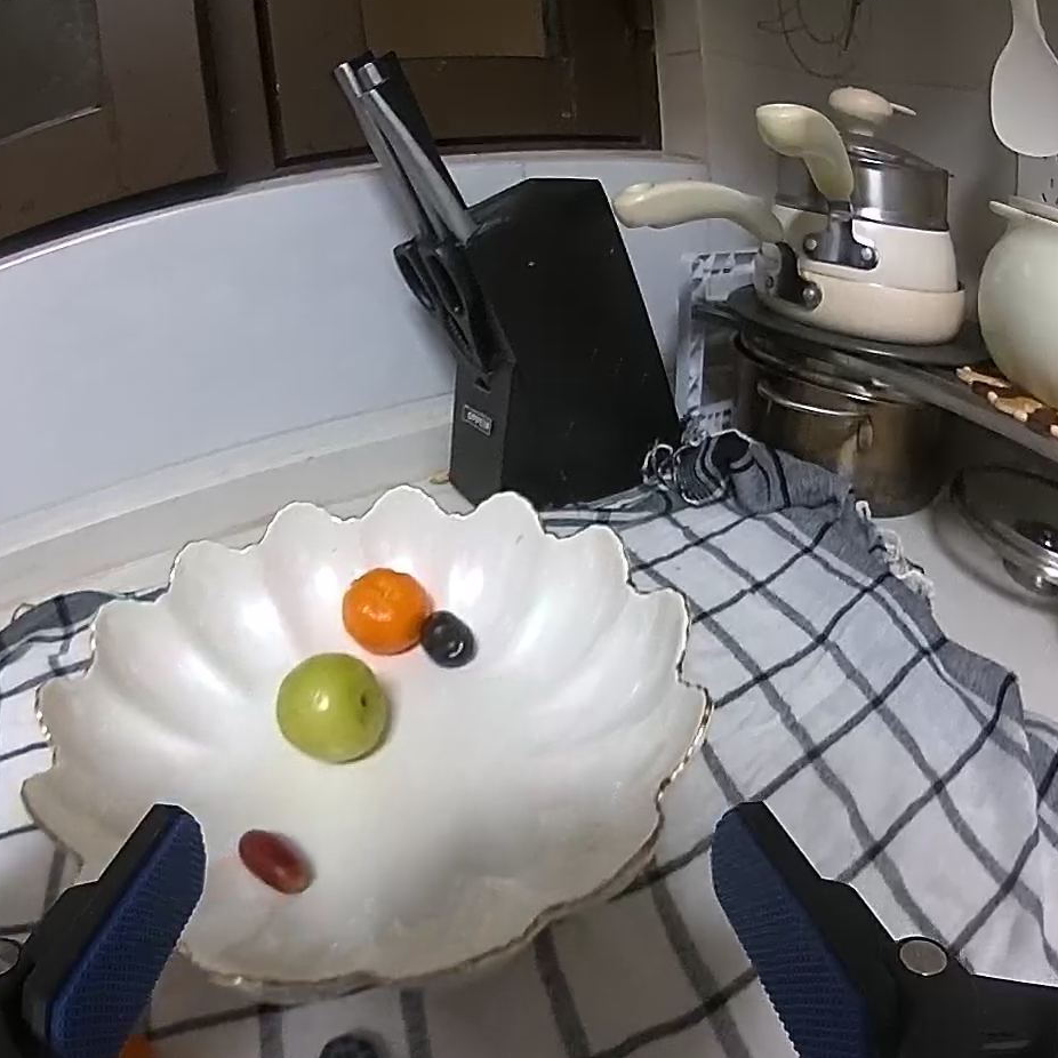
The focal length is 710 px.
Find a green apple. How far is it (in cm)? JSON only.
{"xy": [329, 702], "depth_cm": 29.9}
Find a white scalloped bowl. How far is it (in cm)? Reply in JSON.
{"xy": [506, 799], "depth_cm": 29.7}
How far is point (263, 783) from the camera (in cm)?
31.5
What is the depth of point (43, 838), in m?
0.298
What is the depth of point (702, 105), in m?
0.481
